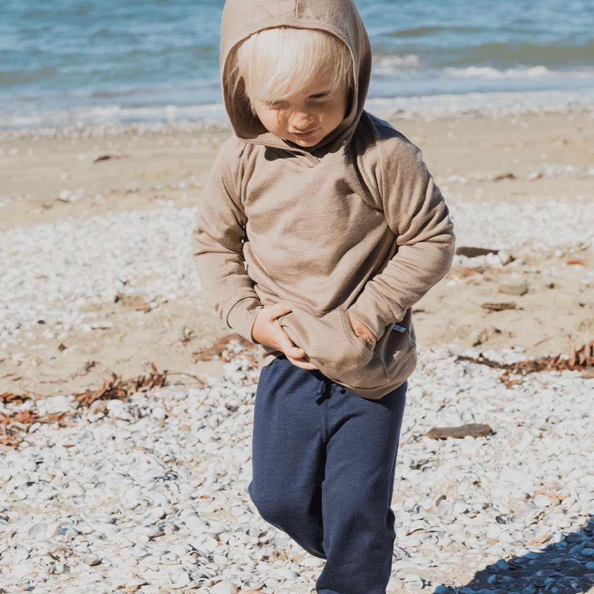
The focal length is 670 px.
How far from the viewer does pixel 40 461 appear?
11.4 feet

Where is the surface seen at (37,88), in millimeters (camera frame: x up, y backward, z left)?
(5442, -17578, 6779)

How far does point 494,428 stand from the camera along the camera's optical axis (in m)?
3.53

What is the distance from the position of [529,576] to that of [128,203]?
6.72 meters

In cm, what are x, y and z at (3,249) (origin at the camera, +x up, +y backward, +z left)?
(47, -675, 295)

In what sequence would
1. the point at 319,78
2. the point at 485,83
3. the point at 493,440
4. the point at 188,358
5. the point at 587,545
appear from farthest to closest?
the point at 485,83 → the point at 188,358 → the point at 493,440 → the point at 587,545 → the point at 319,78

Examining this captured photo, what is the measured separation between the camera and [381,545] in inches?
79.6

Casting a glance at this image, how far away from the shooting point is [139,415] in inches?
154

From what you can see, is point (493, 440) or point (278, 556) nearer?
point (278, 556)

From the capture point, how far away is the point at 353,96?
1.82 meters

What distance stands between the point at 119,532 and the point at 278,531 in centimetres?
69

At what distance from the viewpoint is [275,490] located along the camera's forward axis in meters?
2.09

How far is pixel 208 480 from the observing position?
3.30 m

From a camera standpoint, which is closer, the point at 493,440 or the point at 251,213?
the point at 251,213

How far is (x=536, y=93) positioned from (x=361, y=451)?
1678cm

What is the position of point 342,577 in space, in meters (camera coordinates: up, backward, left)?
(-0.85, -2.04, -0.14)

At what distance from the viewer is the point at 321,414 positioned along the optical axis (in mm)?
2010

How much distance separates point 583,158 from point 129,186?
619 cm

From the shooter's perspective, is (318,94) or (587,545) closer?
(318,94)

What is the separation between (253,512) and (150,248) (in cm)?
399

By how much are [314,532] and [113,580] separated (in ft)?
3.07

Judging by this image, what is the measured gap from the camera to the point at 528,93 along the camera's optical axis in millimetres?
16688

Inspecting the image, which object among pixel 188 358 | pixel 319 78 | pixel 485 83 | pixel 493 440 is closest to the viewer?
pixel 319 78
